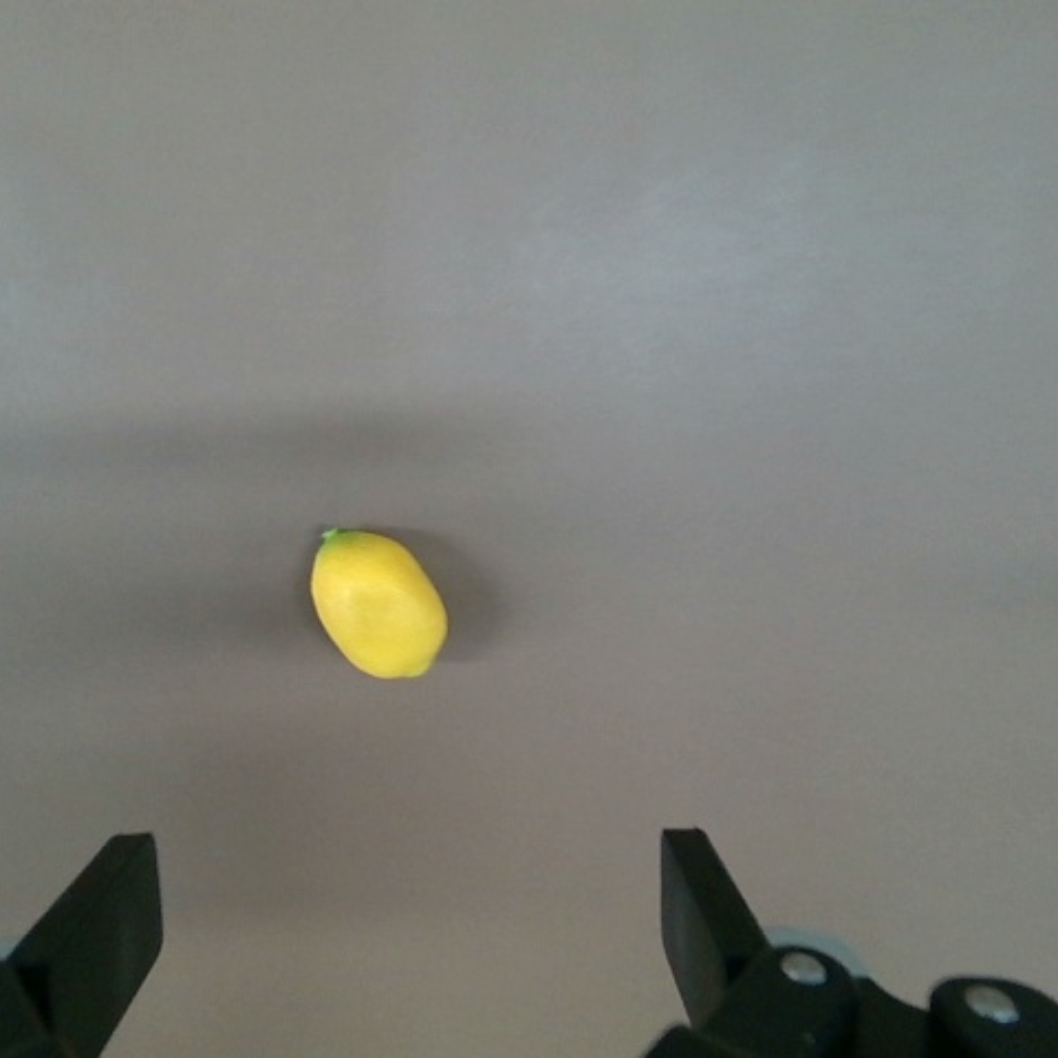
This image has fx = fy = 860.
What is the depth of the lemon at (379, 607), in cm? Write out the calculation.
Physical size ≈ 9.3 cm
Edge pixels: (326, 532), (425, 671)
Size in the image = √((425 - 326)² + (671 - 532)²) = 171 px
Depth = focal length × physical size / size in the image = 860 × 9.3 / 171 = 46.8 cm
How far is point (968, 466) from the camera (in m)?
0.47
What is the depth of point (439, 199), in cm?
45.4
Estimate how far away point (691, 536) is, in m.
0.48
